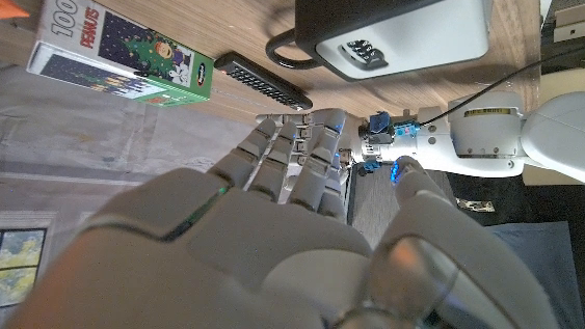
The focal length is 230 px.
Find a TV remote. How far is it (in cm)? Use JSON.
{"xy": [261, 82], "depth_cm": 33.7}
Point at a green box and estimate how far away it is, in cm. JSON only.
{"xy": [121, 49], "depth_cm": 24.1}
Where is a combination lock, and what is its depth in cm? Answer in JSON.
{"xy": [401, 12], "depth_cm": 13.5}
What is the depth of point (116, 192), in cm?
55.8
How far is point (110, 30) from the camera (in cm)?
23.4
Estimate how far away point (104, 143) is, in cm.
54.8
